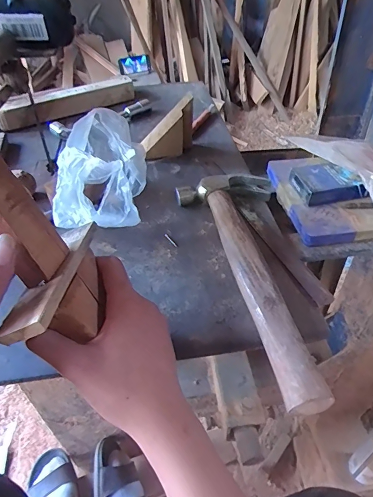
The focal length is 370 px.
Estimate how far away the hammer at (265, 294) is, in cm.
39.3
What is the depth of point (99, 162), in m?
0.414
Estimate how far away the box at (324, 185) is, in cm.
48.0
